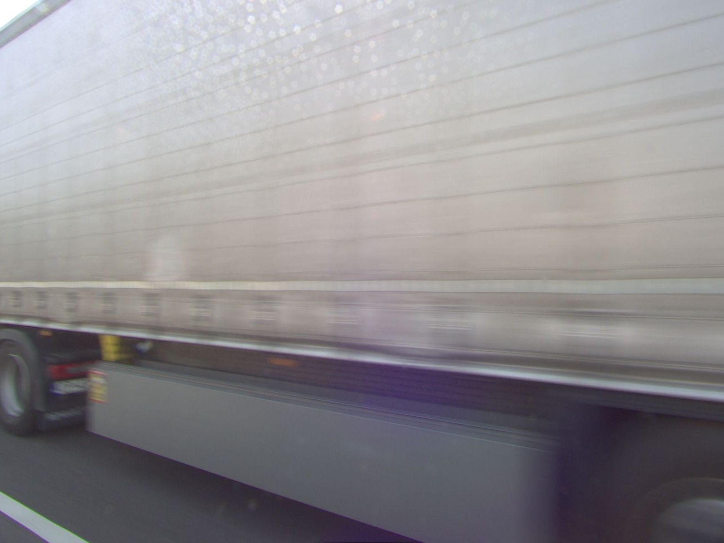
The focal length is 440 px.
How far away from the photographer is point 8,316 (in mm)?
4476

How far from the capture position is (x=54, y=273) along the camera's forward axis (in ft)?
12.8

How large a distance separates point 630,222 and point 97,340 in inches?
194

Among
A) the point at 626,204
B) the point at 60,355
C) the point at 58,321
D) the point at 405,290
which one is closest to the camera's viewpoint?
the point at 626,204

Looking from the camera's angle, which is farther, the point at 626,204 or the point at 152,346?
the point at 152,346

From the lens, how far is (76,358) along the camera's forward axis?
4278 mm

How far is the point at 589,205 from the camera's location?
1655 millimetres

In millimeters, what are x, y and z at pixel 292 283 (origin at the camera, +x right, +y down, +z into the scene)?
(-371, 63, 2397)

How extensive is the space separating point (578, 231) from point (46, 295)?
14.0ft

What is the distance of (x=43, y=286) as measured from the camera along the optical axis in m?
4.08

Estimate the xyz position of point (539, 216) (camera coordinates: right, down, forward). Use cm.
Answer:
(71, -21, 177)

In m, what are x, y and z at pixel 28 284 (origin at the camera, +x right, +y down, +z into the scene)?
(-3.17, 0.12, 4.27)

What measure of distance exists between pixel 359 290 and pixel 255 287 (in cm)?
71

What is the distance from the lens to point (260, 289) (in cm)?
249

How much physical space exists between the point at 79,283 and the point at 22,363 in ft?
5.85

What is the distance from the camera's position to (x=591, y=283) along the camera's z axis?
5.28 feet

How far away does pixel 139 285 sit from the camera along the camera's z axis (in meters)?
3.24

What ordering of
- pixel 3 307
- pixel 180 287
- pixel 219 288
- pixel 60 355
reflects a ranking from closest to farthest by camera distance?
pixel 219 288 → pixel 180 287 → pixel 60 355 → pixel 3 307

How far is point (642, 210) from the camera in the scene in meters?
1.58

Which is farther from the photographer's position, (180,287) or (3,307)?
(3,307)

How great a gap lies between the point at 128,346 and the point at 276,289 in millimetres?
2240

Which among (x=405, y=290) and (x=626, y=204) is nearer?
(x=626, y=204)

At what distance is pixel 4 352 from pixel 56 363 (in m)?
0.94
